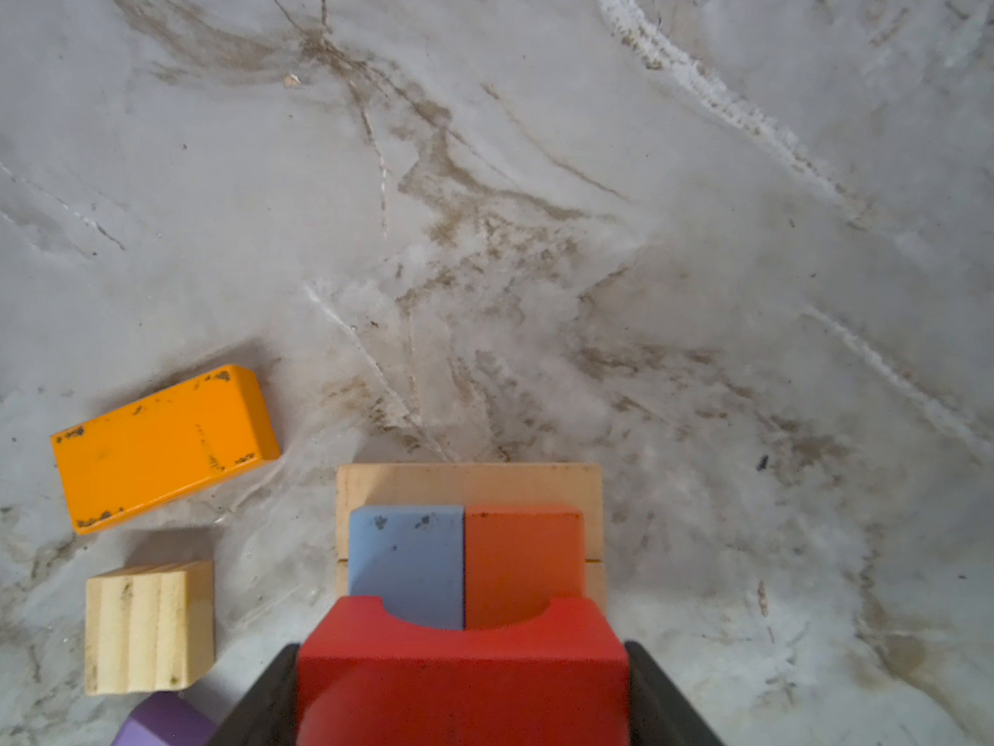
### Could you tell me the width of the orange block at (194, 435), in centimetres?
2.9

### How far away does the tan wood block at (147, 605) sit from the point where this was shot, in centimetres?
13.4

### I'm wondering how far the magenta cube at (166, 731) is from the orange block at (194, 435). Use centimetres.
7.7

